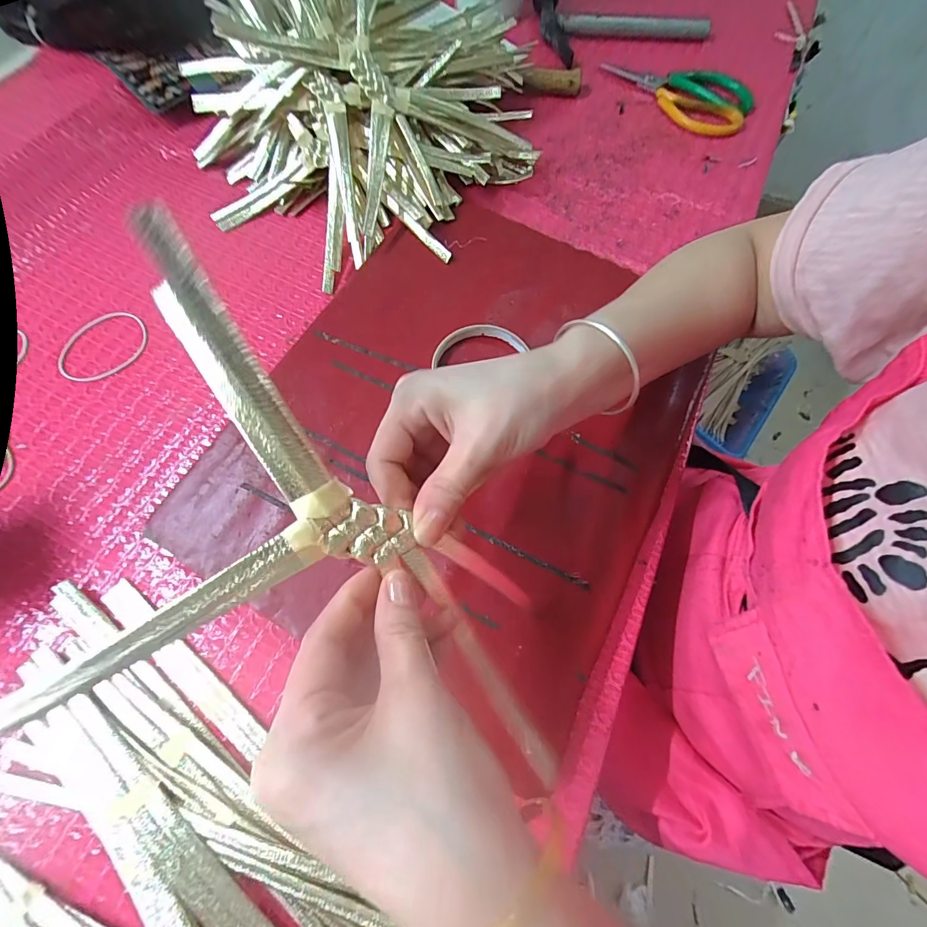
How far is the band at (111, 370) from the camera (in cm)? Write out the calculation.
Opposite edges: (58, 371), (146, 326)
True size: about 8.4 cm
Size in pixels = sqrt((146 - 58)^2 + (371 - 326)^2) = 99 px
Focal length: about 430 px
Distance = focal length * true size / size in pixels = 430 * 8.4 / 99 = 36.5 cm
